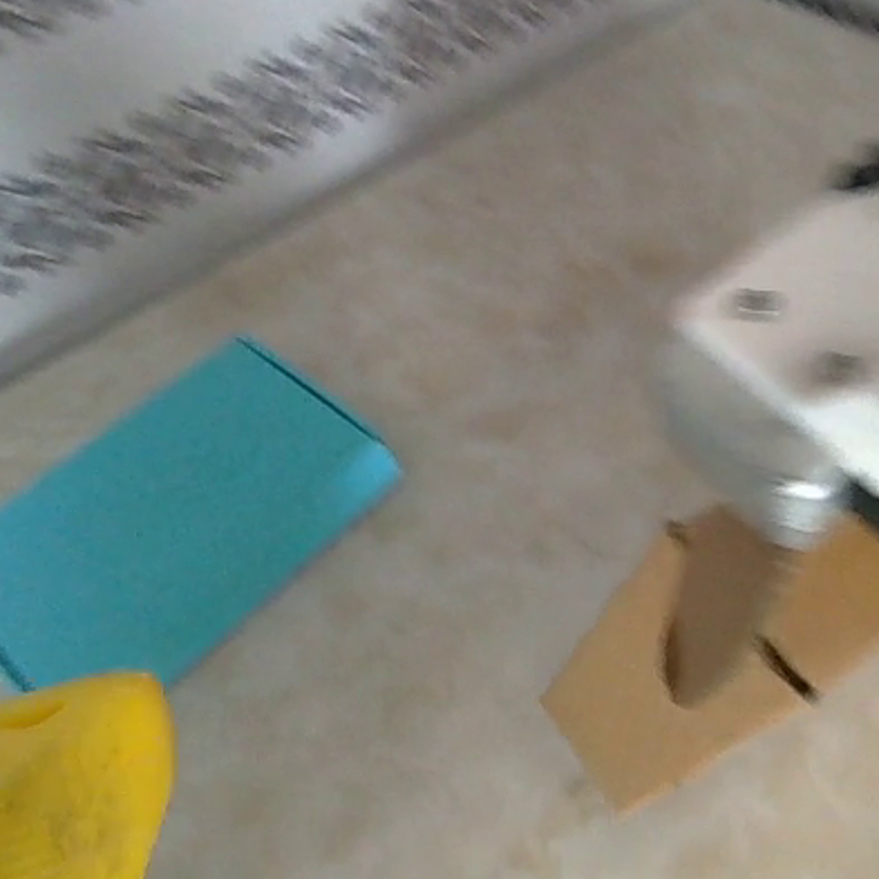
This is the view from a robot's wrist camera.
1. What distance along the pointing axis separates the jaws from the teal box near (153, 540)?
Approximately 0.287 m
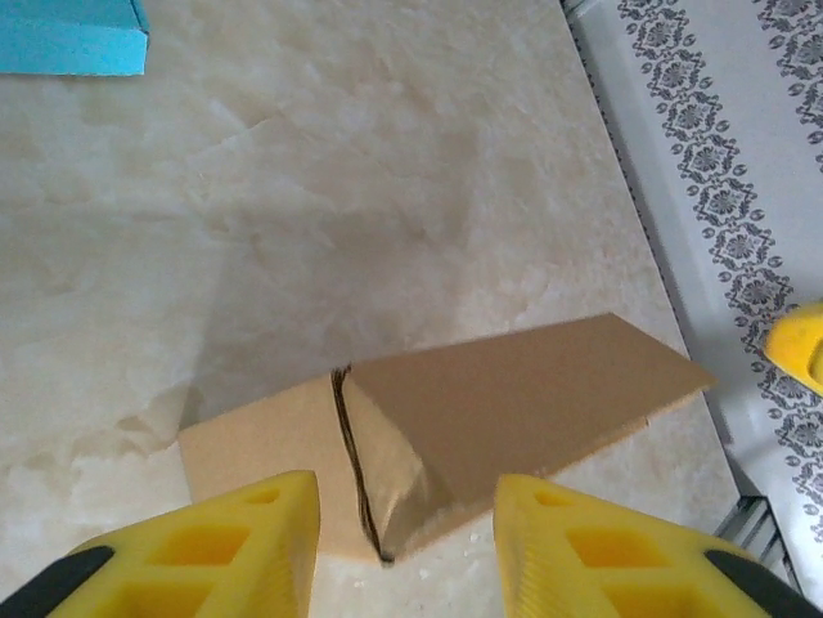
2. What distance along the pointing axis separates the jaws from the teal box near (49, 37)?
Approximately 0.197 m
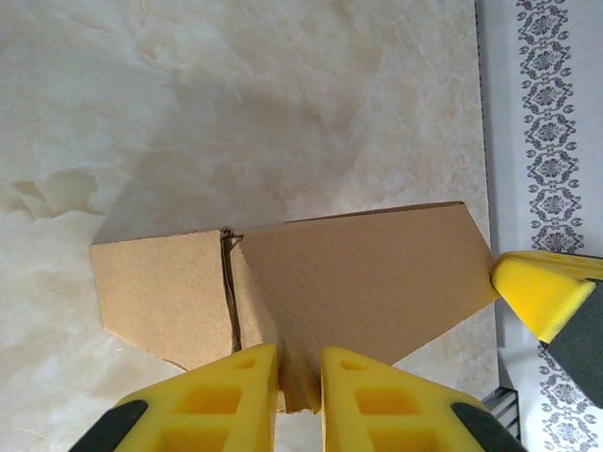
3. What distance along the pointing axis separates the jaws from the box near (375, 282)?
Approximately 0.049 m
